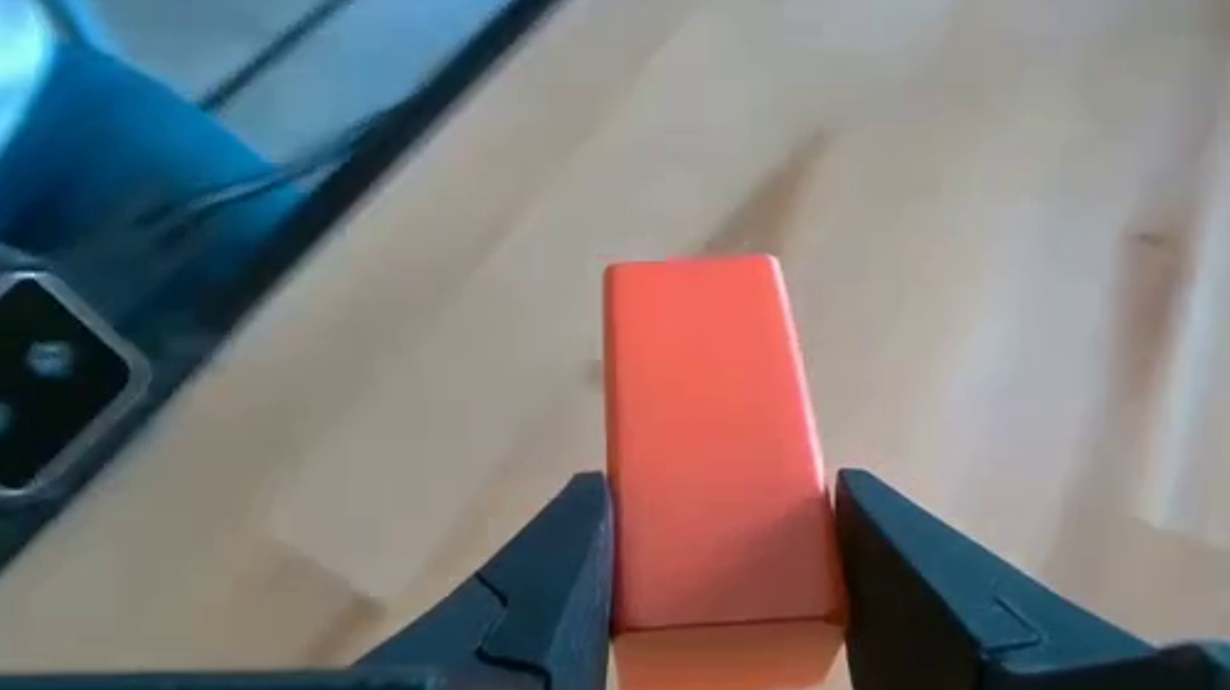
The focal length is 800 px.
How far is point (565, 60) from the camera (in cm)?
28.7
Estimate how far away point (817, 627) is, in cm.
9.4
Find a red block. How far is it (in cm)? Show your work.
Location: (706, 454)
Opposite edges: (609, 482), (825, 470)
Size in pixels = sqrt((825 - 609)^2 + (482 - 470)^2) = 216 px
Actual size ≈ 2.9 cm
Depth = focal length * actual size / size in pixels = 800 * 2.9 / 216 = 10.7 cm
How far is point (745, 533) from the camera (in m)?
0.10
